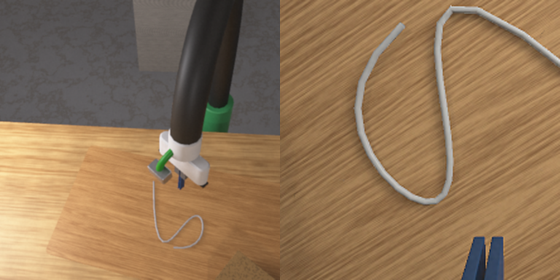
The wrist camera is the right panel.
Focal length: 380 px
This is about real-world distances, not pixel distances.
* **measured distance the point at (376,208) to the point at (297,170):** 2 inches
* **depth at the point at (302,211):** 10 inches
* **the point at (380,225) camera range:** 9 inches
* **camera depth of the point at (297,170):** 10 inches
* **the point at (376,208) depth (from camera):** 9 inches
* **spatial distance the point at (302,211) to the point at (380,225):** 2 inches
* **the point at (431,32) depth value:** 8 inches
